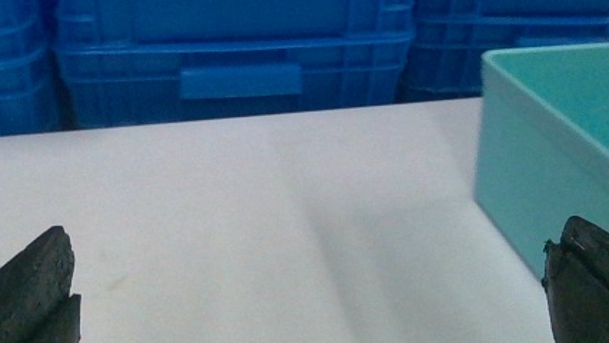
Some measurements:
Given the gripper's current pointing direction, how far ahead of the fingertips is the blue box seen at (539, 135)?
~17.8 cm

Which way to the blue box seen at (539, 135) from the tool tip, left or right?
right

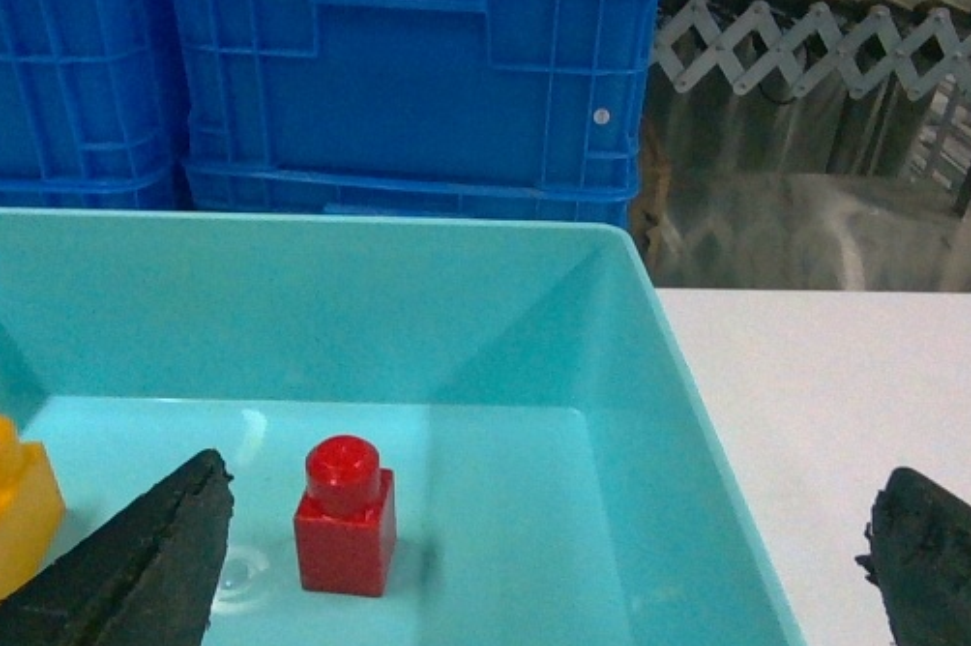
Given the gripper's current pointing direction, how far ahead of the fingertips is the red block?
~11.9 cm

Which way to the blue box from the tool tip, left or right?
right

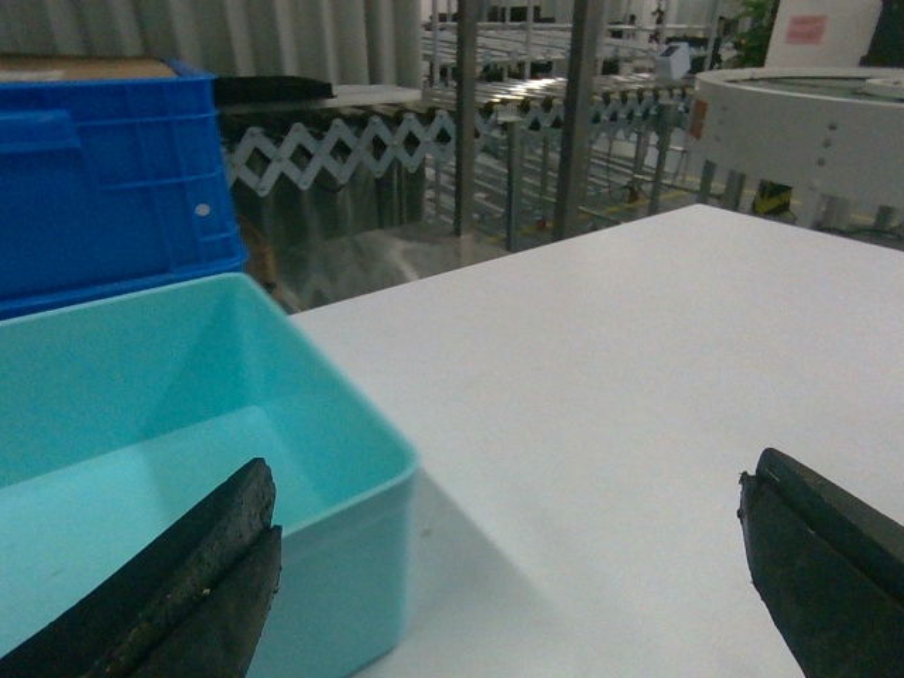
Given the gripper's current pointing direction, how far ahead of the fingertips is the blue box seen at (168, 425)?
~24.7 cm

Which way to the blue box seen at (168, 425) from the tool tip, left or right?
left

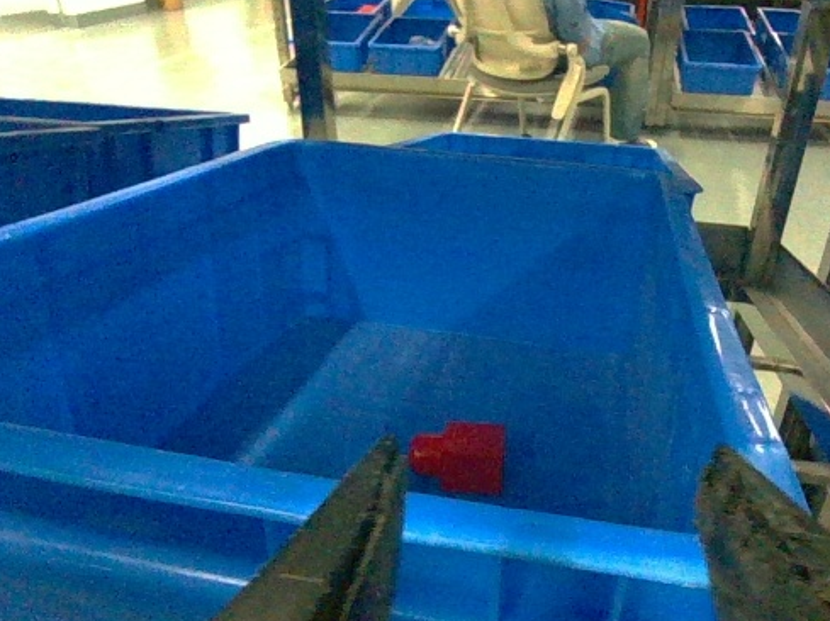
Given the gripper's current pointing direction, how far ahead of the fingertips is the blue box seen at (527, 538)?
~2.6 cm

